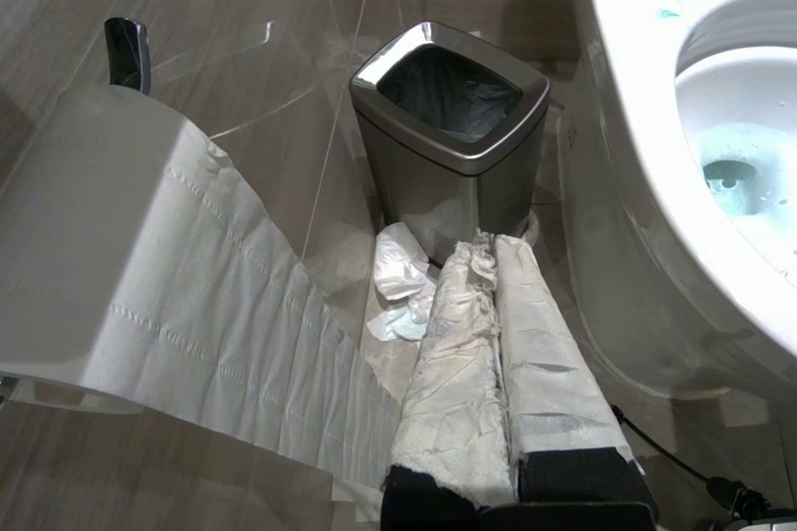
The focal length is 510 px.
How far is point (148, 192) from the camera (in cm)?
17.0
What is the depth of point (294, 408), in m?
0.284
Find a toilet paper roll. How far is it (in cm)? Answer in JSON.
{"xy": [132, 297], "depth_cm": 16.0}
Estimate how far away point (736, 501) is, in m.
0.537
